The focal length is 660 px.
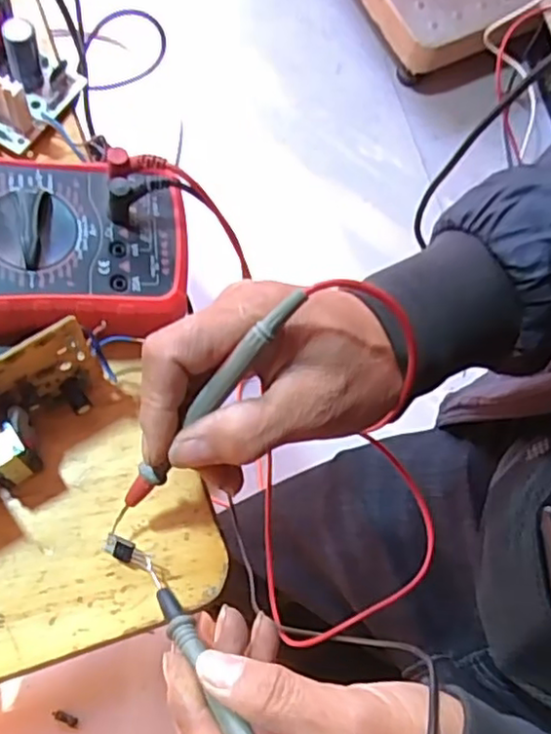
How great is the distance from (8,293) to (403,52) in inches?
38.55

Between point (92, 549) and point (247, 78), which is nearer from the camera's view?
point (92, 549)

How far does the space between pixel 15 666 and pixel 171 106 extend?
1025 mm

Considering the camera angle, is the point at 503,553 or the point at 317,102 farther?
the point at 317,102

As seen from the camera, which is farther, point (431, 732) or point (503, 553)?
point (503, 553)

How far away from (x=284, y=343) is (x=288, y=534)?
0.374 metres

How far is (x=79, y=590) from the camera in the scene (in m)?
0.303

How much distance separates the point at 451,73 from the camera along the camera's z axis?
1.155 meters

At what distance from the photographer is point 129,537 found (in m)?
0.315

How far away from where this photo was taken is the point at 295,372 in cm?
27.7

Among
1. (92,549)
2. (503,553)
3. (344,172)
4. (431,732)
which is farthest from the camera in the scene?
(344,172)

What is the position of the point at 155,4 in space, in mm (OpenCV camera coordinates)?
(-209, -599, 1204)

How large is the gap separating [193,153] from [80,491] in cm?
89.4

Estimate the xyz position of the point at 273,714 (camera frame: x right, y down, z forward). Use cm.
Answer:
(0.0, 13.1, 23.1)

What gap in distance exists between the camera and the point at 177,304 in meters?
0.330

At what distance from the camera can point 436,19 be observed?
1.098m

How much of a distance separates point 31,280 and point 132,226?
0.189ft

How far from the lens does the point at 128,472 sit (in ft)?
1.078

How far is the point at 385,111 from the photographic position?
114.7 centimetres

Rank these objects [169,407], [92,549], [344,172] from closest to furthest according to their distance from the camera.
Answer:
[169,407] < [92,549] < [344,172]

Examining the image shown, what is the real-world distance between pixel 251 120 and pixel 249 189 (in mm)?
116

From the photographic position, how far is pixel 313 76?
1.152 m

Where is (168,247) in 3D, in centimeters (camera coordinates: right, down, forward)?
(-5.5, -5.8, 34.1)
